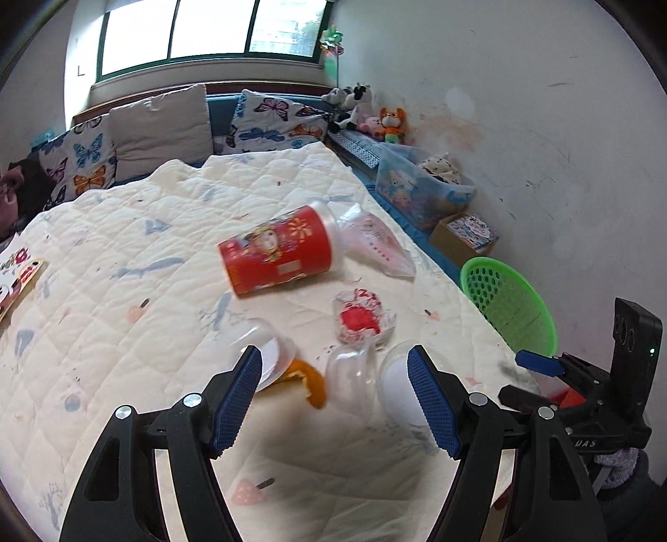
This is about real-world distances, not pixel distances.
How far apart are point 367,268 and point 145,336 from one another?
28.0 centimetres

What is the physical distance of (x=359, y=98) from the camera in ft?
4.324

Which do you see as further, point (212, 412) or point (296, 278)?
point (296, 278)

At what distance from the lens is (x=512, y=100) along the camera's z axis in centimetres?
67.8

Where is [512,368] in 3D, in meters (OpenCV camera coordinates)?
(0.239, 0.113, 0.266)

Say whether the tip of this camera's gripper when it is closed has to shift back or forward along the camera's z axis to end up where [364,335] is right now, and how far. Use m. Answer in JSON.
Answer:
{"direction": "forward", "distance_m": 0.090}

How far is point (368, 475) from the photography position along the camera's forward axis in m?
0.166

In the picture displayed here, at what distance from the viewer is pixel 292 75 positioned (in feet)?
5.519

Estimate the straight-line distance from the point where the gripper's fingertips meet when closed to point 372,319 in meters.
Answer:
0.101

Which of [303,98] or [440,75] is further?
[303,98]

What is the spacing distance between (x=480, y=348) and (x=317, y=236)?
0.242 m

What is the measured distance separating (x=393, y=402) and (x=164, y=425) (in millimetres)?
201

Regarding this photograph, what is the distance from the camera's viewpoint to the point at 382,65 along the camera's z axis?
1217mm

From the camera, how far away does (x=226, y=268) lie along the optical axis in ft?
0.744

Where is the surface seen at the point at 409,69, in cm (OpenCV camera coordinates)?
(45.1, -126.0, 106.3)

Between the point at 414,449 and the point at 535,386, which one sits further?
the point at 535,386

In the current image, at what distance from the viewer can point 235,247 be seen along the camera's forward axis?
231 mm

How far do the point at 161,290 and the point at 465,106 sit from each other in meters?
1.364

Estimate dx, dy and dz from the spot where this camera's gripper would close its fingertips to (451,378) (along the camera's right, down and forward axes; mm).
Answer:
(47, 2, -42)

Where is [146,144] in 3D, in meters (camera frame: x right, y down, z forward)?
(-1.014, -0.762, 0.970)

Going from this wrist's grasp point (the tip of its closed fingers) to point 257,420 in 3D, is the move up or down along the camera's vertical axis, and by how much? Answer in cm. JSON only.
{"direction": "down", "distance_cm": 7.8}

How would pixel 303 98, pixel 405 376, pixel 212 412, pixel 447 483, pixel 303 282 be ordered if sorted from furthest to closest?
pixel 303 98 > pixel 303 282 > pixel 405 376 > pixel 447 483 > pixel 212 412

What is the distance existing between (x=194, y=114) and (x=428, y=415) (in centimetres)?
159.3

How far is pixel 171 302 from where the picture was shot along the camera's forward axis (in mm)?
239

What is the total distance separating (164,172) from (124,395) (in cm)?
43.3

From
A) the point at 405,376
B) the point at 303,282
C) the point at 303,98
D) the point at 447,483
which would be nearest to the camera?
the point at 447,483

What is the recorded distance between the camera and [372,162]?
4.108 ft
